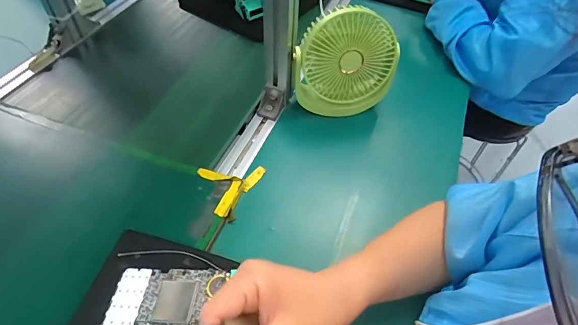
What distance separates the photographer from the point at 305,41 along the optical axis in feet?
1.80

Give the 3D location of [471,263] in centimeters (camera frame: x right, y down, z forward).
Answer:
(16.9, 9.3, 34.0)

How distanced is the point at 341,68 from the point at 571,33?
41.5 centimetres

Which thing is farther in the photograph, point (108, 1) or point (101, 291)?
point (108, 1)

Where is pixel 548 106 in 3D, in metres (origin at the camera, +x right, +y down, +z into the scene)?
(0.655, -0.143, 0.921)

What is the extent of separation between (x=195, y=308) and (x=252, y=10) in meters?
0.62

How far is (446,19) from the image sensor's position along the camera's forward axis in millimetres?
757

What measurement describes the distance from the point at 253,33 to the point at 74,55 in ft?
1.20

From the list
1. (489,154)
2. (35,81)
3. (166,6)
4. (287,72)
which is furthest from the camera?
(489,154)

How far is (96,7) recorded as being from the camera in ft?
2.72

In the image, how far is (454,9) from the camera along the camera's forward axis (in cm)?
73.6

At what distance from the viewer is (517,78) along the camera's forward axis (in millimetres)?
711

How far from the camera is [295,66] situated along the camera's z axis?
581mm

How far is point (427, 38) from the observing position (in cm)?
81.7

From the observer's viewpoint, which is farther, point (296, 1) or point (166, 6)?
point (166, 6)

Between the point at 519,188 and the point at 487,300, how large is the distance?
9.2 cm

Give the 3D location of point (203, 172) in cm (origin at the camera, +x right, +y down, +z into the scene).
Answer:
(-12.3, 1.4, 52.9)

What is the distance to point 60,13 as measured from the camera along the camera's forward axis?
2.291ft

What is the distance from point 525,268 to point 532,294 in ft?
0.07

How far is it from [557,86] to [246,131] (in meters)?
0.74

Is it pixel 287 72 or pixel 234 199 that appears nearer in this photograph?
pixel 234 199

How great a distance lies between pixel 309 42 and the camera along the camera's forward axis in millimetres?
548

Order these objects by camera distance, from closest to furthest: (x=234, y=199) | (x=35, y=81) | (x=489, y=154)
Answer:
(x=234, y=199) → (x=35, y=81) → (x=489, y=154)
